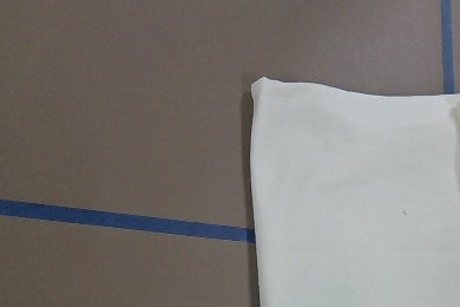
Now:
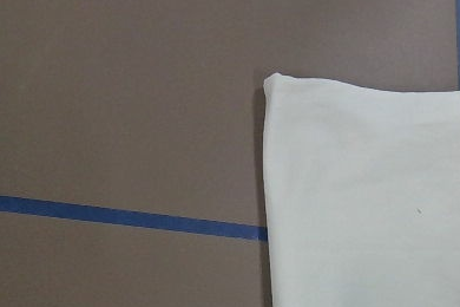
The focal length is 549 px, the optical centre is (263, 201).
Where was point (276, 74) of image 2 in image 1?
[263, 79]
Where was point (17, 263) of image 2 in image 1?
[6, 266]
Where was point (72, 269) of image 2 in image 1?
[61, 271]
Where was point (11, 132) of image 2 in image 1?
[1, 136]
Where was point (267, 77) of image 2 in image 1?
[254, 81]
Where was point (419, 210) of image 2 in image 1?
[405, 212]
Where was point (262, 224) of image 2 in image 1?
[250, 227]
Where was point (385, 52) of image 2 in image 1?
[371, 56]
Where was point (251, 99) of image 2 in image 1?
[240, 102]
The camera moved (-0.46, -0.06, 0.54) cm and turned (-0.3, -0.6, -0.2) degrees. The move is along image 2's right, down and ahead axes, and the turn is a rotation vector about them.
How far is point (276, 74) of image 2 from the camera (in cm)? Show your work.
Match in image 1: (263, 79)
Lens distortion: small
Without the rotation = (263, 79) rotated by (0.3, 0.6, 0.2) degrees = (269, 76)
Parallax in x = 269 − 276 = -7 px, too small to triangulate
Estimated depth ≈ 40.3 cm
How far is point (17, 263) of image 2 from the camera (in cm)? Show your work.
Match in image 1: (6, 266)
Lens distortion: small
Without the rotation = (6, 266) rotated by (0.3, 0.6, 0.2) degrees = (13, 262)
Parallax in x = 13 − 17 = -4 px, too small to triangulate
Estimated depth ≈ 33.8 cm
